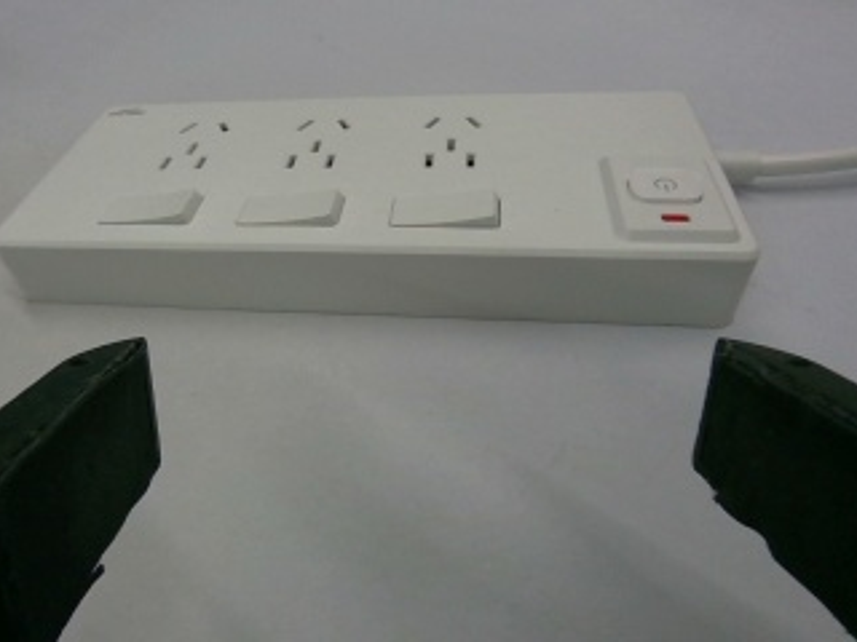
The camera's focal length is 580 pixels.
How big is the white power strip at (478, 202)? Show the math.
True size ≈ 21.1 cm
Edges: (35, 188), (741, 211)
Size in pixels = √((741 − 35)² + (211 − 188)²) = 706 px
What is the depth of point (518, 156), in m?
0.175
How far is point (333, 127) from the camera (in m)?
0.198
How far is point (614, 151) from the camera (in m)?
0.172
